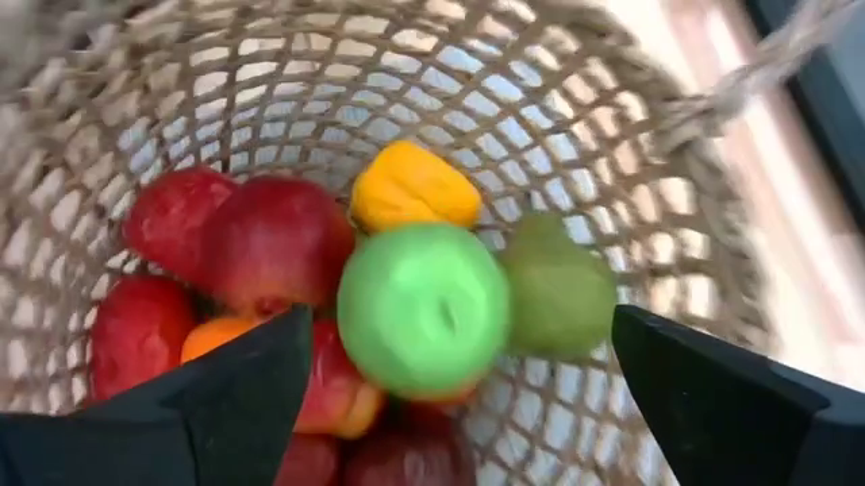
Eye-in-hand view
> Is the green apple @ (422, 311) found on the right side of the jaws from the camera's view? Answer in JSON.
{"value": false}
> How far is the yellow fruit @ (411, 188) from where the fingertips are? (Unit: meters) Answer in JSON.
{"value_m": 0.14}
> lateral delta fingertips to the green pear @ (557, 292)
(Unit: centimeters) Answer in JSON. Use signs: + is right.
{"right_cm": 5}
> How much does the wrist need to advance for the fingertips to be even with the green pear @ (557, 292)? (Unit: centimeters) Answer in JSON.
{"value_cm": 9}
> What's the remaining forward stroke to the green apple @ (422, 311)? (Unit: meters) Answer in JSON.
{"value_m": 0.06}
